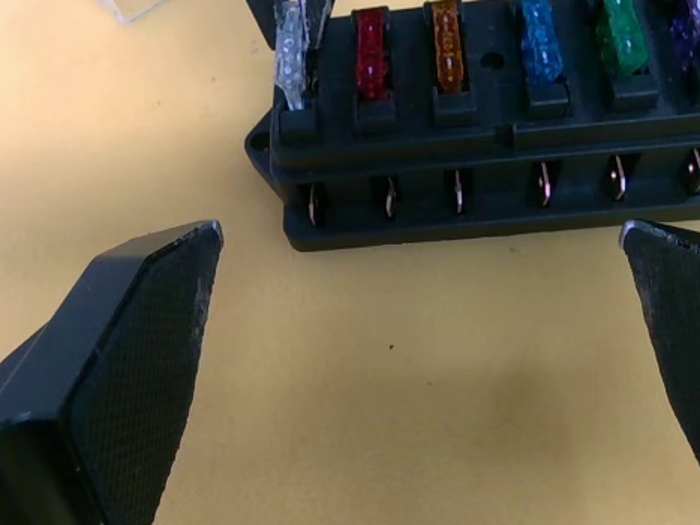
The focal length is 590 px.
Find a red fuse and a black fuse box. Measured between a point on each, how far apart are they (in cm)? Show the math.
Red fuse: pixel (370, 21), depth ≈ 11.9 cm
Black fuse box: pixel (507, 156), depth ≈ 11.8 cm
Offset in the image plane ≈ 3.9 cm
Depth offset = 11.9 - 11.8 = 0.1 cm
Straight-line distance = √(offset in the image plane² + depth offset²) = √(3.9² + 0.1²) = 3.9 cm
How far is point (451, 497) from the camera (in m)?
0.11
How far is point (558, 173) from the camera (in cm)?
12.3
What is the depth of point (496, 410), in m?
0.11
